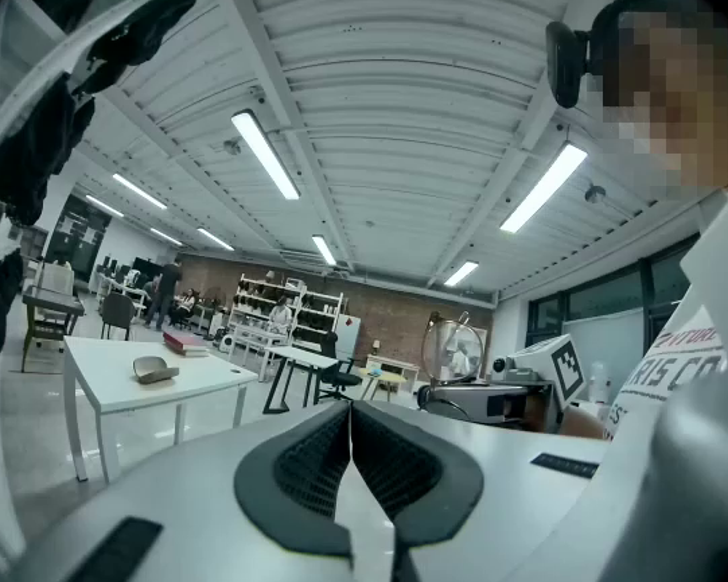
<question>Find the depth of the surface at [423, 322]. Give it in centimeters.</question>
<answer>approx. 458.8 cm</answer>
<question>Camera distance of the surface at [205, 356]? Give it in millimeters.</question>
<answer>approx. 918 mm</answer>
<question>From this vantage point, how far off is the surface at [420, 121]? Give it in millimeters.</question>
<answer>approx. 1414 mm</answer>
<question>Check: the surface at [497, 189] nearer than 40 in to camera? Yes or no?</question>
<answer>no</answer>
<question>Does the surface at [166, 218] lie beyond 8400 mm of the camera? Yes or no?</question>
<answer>no</answer>
